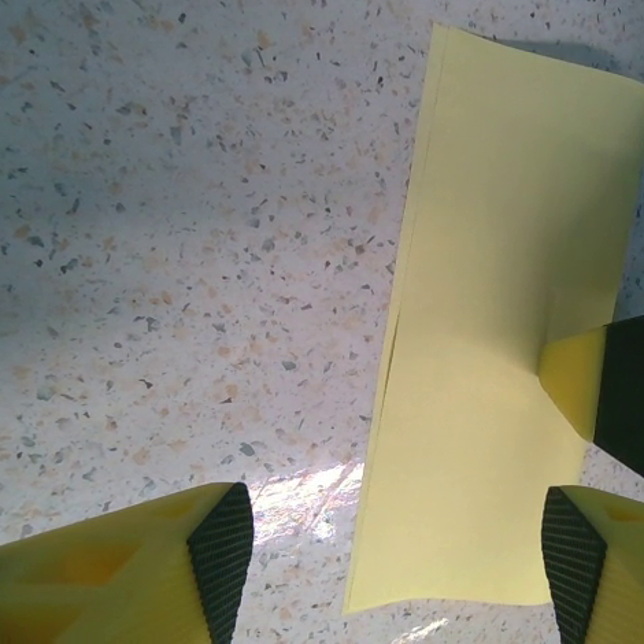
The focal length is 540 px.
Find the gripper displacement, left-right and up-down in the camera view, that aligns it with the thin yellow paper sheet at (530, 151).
1.9 inches to the right, then 1.5 inches up
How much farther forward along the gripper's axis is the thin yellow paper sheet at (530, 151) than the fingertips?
5.4 inches
